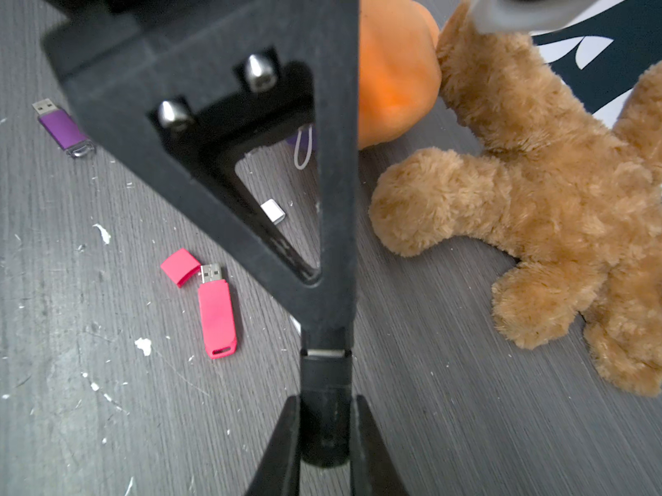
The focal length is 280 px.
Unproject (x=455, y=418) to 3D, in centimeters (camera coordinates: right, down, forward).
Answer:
(8.5, 10.9, 19.0)

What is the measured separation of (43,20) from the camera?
0.24 meters

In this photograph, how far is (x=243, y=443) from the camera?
0.16 meters

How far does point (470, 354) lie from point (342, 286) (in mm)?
182

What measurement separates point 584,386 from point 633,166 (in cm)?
15.9

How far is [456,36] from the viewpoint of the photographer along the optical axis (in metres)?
0.19

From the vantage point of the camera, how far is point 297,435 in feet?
0.26

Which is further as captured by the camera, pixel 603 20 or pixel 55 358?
pixel 603 20

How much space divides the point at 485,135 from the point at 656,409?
0.26 meters

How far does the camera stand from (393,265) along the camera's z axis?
224mm

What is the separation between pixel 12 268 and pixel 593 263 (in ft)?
1.25

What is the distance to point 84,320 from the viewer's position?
0.528 feet

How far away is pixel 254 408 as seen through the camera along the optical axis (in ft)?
0.54

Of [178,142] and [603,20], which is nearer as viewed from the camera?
[178,142]

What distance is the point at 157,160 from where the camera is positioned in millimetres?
62

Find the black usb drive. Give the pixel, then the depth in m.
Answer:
(323, 420), 0.086 m

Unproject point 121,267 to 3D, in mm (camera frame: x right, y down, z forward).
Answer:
(-134, 12, 177)

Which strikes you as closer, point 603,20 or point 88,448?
point 88,448
